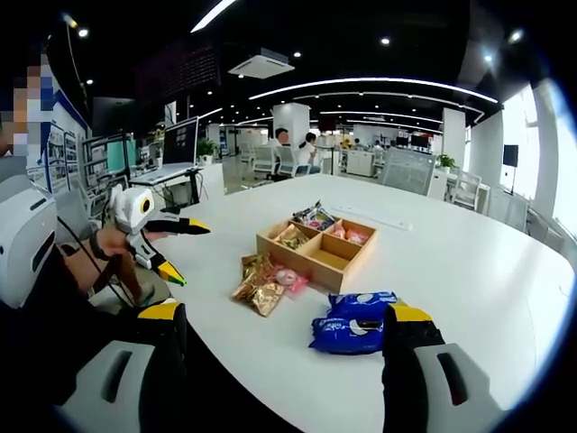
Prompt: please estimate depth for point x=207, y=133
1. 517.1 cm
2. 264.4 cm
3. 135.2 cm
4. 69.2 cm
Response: 1

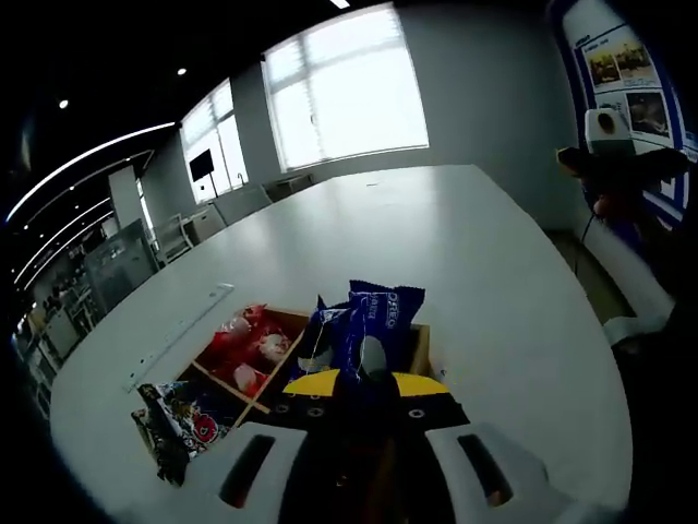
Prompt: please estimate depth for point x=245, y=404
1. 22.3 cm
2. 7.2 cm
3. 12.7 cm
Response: 3

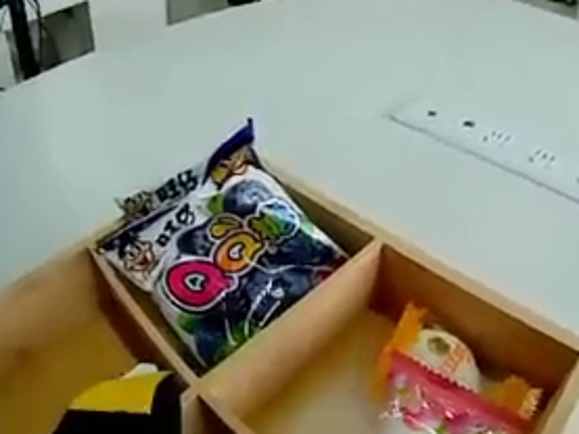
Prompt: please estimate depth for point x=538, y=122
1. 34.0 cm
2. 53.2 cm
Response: 1

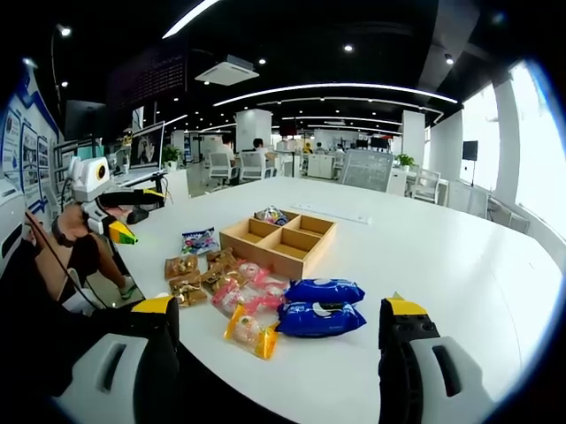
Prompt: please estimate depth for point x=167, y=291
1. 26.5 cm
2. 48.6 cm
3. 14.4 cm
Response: 1

